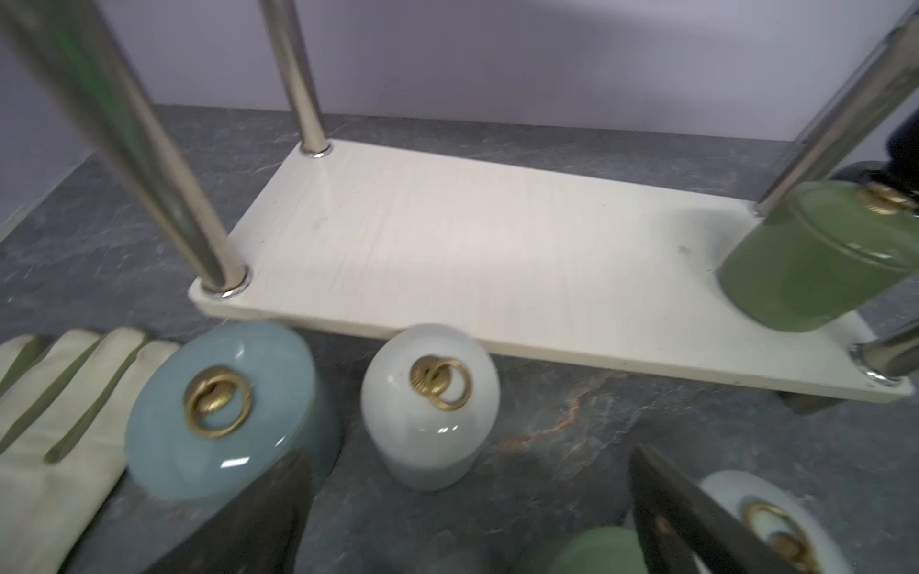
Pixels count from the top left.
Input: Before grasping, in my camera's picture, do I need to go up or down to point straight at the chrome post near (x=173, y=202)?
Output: up
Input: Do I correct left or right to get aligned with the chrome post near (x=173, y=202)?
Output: left
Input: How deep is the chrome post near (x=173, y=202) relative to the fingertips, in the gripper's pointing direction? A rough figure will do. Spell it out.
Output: ten centimetres
